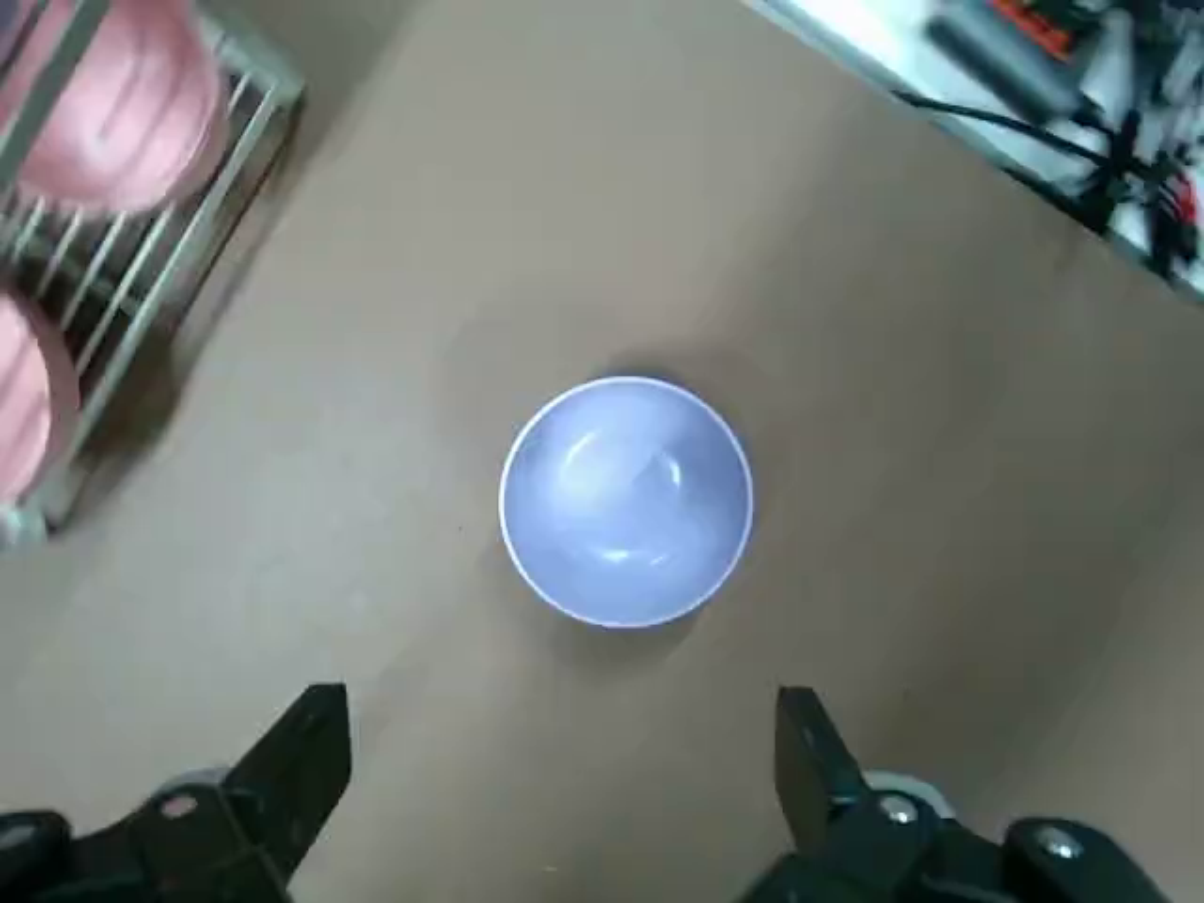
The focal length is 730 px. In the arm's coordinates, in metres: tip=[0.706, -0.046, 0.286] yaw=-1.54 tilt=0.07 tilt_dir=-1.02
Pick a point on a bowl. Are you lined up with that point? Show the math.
Bowl: pixel (625, 499)
Going straight down, the gripper lands at: (570, 503)
Offset right in the picture ≈ 0.033 m
Offset up in the picture ≈ 0.002 m
Picture right, in the arm's axes = (cos(yaw), sin(yaw)) = (cos(-1.54), sin(-1.54)) = (0.031, -1.000)
Picture up, in the arm's axes = (-sin(yaw), cos(yaw)) = (1.000, 0.031)
Move = offset right × picture right + offset up × picture up = 0.033 × (0.031, -1.000) + 0.002 × (1.000, 0.031) = (0.003, -0.033) m
New position = tip + move = (0.706, -0.046) + (0.003, -0.033) = (0.709, -0.079) m
Distance to move = √(0.003² + (-0.033)²) = 0.033 m
Lined up (within 0.02 m)? 0.033 ≥ 0.02, so no
